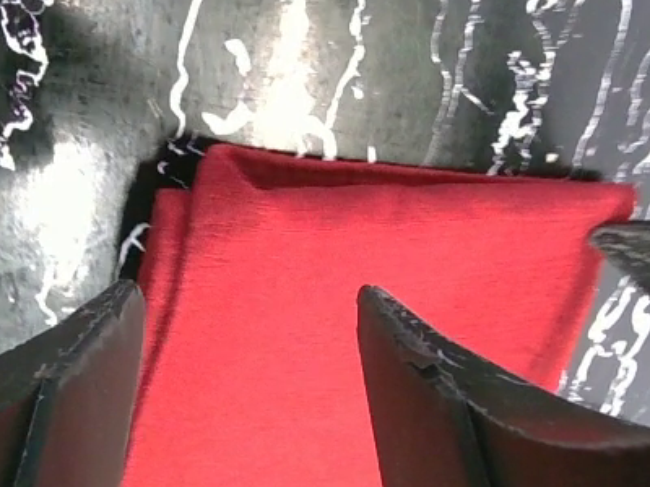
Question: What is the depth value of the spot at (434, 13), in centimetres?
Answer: About 22.0 centimetres.

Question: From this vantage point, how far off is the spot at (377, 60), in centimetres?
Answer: About 21.6 centimetres.

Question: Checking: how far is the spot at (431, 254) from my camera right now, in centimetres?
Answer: About 25.7 centimetres.

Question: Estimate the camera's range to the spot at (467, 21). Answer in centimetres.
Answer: About 23.0 centimetres.

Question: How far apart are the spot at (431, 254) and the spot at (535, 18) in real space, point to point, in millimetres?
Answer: About 99 millimetres.

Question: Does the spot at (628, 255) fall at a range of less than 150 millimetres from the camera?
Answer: No.

